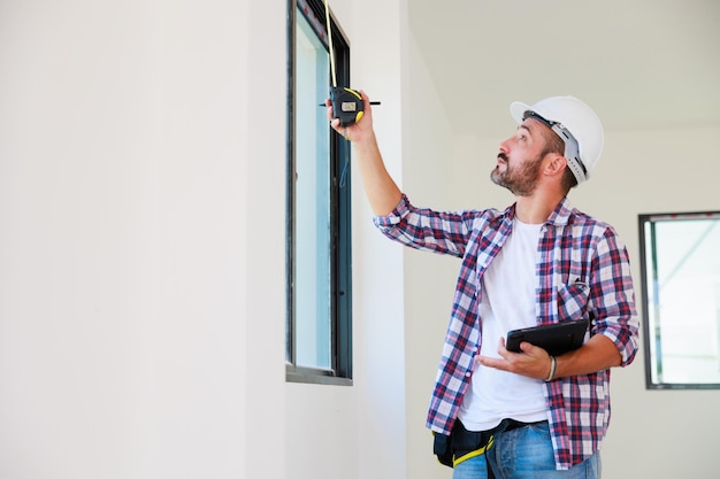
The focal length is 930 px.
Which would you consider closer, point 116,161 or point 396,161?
point 116,161

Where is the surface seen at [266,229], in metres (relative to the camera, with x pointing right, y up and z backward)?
(-0.17, 0.02, -1.67)

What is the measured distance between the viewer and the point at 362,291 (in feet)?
11.2

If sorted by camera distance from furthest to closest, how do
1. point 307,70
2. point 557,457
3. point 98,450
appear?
point 307,70, point 557,457, point 98,450

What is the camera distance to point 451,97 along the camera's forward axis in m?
6.31

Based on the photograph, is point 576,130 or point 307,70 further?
point 307,70

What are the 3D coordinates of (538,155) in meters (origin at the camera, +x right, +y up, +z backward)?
(0.46, 0.21, -2.38)

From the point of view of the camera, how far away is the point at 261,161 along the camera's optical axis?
1.67 meters

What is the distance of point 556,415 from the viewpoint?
80.2 inches

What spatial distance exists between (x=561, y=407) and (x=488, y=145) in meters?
5.54

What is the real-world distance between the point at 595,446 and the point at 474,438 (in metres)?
0.27

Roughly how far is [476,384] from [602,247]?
43cm

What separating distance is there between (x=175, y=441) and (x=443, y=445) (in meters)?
0.78

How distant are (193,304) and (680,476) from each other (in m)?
6.12

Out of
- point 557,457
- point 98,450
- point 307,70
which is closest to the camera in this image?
point 98,450

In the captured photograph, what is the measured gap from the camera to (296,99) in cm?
286

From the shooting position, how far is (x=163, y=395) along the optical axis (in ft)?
5.15

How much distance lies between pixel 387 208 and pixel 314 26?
3.51 feet

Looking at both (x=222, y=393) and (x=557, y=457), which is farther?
(x=557, y=457)

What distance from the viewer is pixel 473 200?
7309 millimetres

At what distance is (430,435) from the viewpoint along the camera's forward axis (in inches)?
197

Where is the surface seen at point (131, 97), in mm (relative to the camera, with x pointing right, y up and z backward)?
(-396, 247, -1617)

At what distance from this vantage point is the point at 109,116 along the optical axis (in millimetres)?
1595
